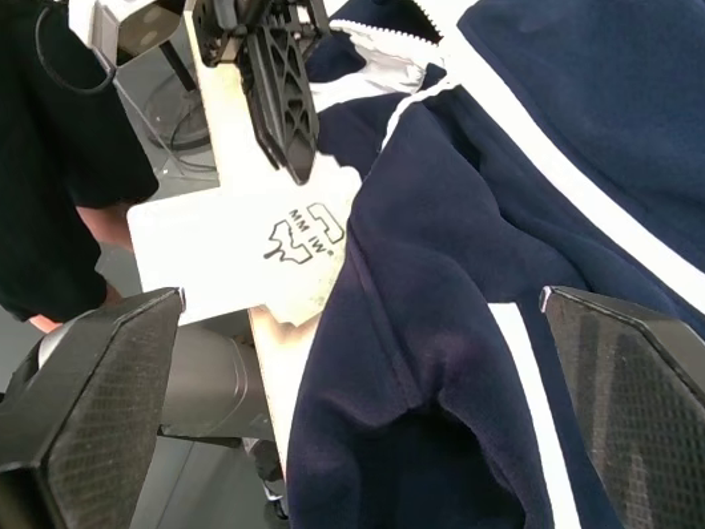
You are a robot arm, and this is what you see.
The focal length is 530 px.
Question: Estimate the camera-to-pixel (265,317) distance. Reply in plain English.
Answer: Roughly 24.3 centimetres from the viewpoint.

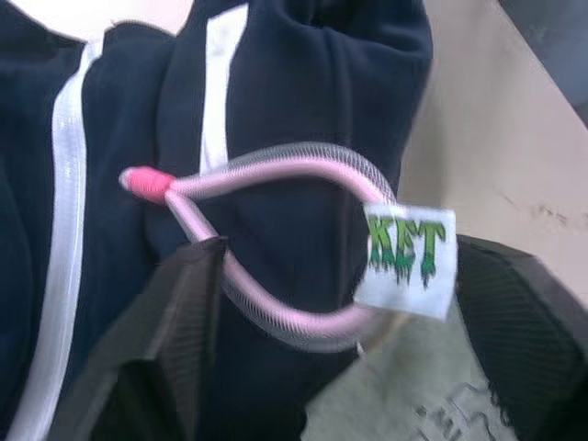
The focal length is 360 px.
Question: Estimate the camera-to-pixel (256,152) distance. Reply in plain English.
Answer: Roughly 12.1 centimetres from the viewpoint.

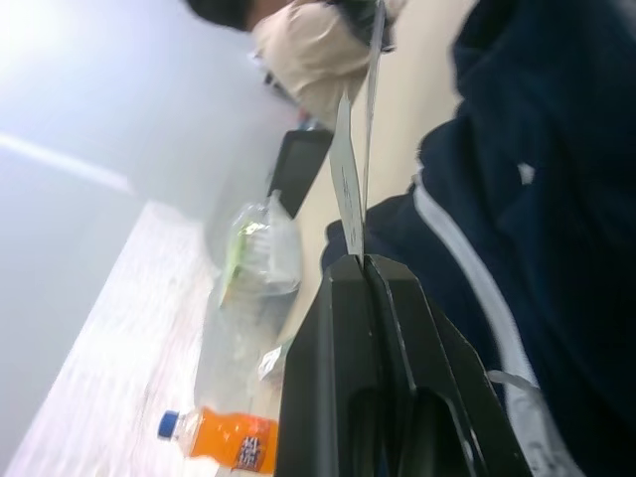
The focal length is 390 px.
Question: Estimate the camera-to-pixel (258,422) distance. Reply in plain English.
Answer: Roughly 41.4 centimetres from the viewpoint.

